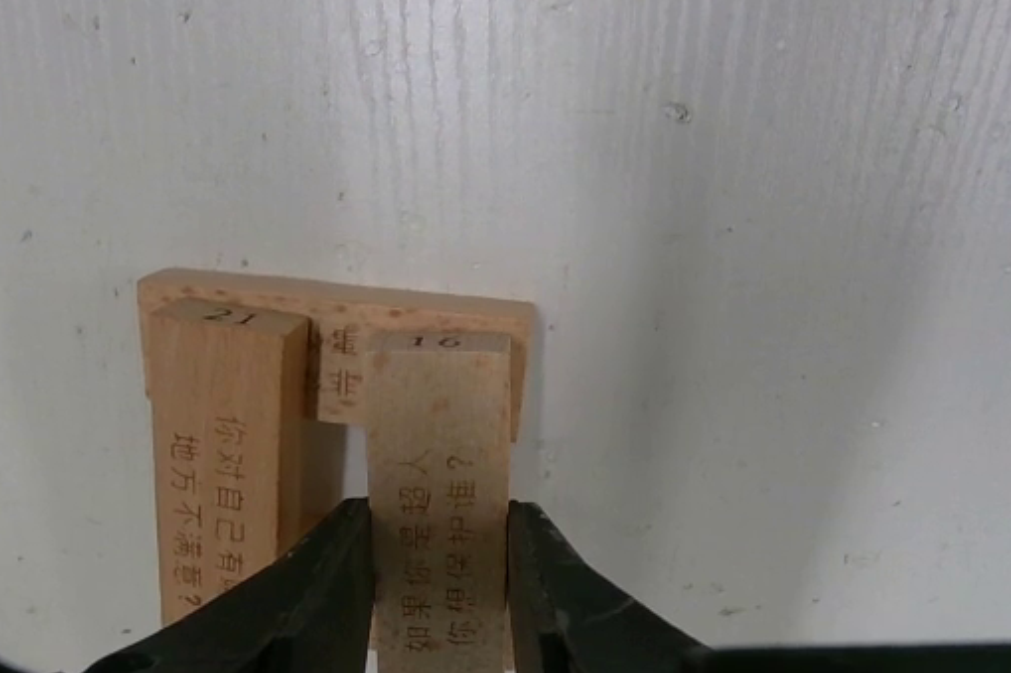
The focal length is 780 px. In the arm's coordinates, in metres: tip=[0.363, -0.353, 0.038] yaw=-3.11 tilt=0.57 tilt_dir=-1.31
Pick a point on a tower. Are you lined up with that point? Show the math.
Tower: pixel (334, 318)
Going straight down, the gripper lands at: (437, 518)
Offset right in the image ≈ -0.019 m
Offset up in the image ≈ 0.039 m
Image right, in the arm's axes = (cos(yaw), sin(yaw)) = (cos(-3.11), sin(-3.11)) = (-1.000, -0.032)
Image up, in the arm's axes = (-sin(yaw), cos(yaw)) = (0.032, -1.000)
Move = offset right × image right + offset up × image up = -0.019 × (-1.000, -0.032) + 0.039 × (0.032, -1.000) = (0.020, -0.038) m
Target = tip + move = (0.363, -0.353) + (0.020, -0.038) = (0.383, -0.391) m
Distance to move = √(0.020² + (-0.038)²) = 0.043 m
Lined up (within 0.02 m)? 0.043 ≥ 0.02, so no
